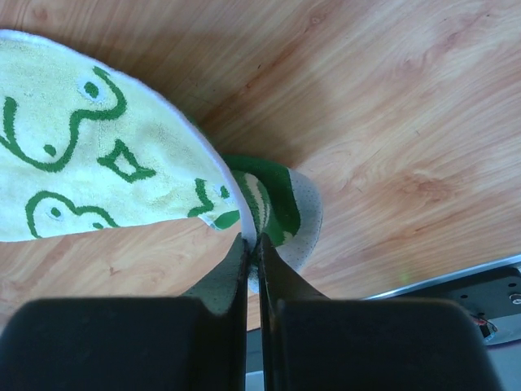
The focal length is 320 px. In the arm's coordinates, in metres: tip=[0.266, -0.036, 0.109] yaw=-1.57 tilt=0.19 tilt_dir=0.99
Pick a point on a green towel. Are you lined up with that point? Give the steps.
Green towel: at (100, 155)
Spot straight below the gripper: (276, 131)
Error right in the picture ~ -0.136 m
Error up in the picture ~ -0.029 m
Picture right, in the arm's axes = (cos(yaw), sin(yaw)) = (cos(-1.57), sin(-1.57)) = (0.001, -1.000)
Picture up, in the arm's axes = (-sin(yaw), cos(yaw)) = (1.000, 0.001)
Move = error right * picture right + error up * picture up = -0.136 * (0.001, -1.000) + (-0.029) * (1.000, 0.001) = (-0.029, 0.136) m
Goal = tip + move = (0.266, -0.036) + (-0.029, 0.136) = (0.237, 0.100) m
Distance to move = sqrt((-0.029)**2 + 0.136**2) = 0.139 m
Lined up (within 0.02 m)? 0.139 >= 0.02, so no
